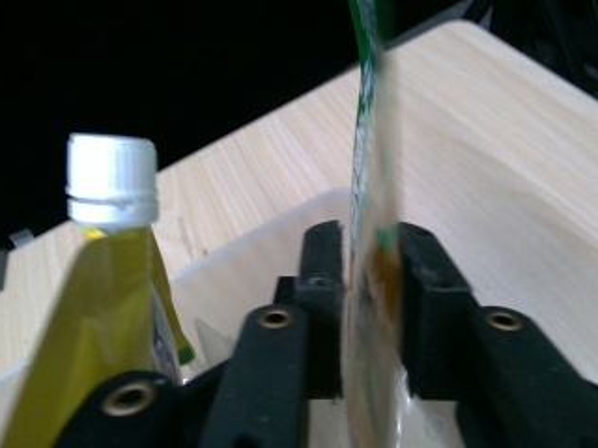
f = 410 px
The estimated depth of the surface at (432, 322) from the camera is 0.073 m.
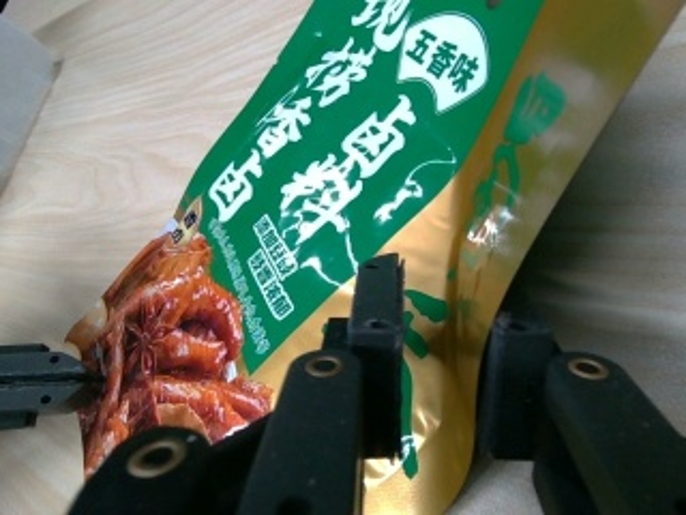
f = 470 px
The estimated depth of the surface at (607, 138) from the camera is 0.104 m.
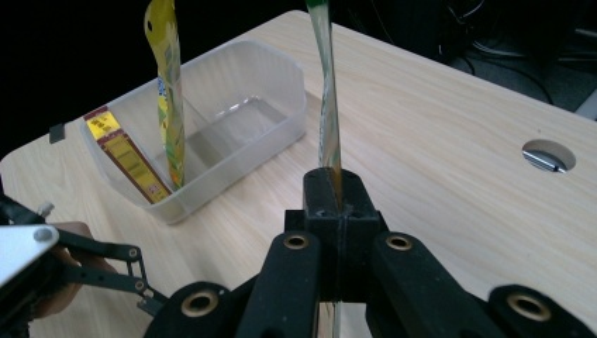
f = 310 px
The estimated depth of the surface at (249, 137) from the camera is 0.425 m.
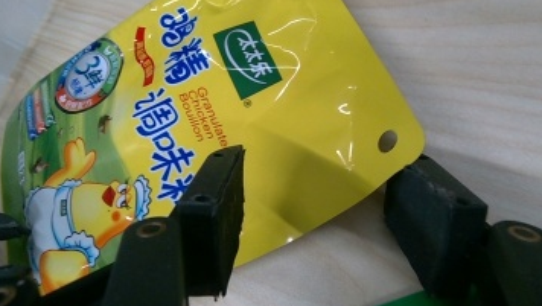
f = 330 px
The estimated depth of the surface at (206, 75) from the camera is 0.141 m.
